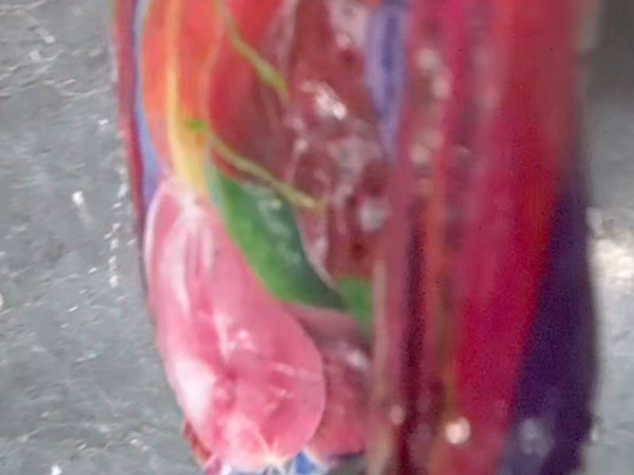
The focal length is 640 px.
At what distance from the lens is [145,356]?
22.7cm

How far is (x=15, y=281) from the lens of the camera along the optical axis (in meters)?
0.24

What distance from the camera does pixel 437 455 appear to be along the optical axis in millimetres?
58

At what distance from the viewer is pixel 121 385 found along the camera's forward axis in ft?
0.79

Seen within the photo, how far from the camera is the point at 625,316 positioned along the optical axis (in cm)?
14.5

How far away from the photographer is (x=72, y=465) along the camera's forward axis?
10.84 inches

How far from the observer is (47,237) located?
221 millimetres

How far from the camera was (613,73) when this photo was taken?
0.12 meters

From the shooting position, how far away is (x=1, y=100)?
0.20 metres
